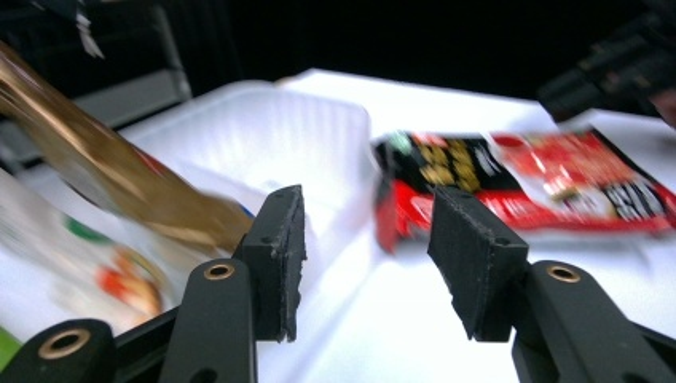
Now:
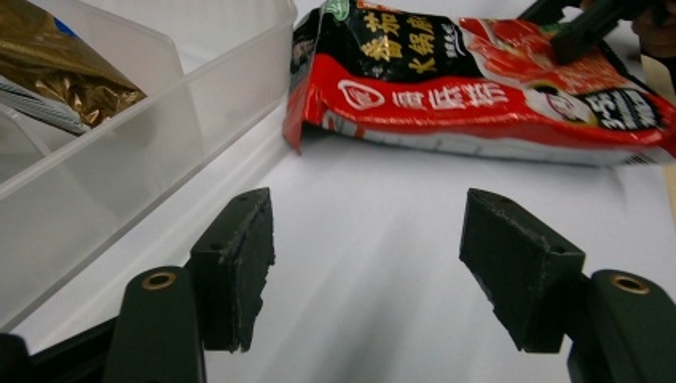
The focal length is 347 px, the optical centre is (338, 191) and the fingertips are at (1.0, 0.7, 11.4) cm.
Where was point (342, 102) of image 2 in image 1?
[417, 215]
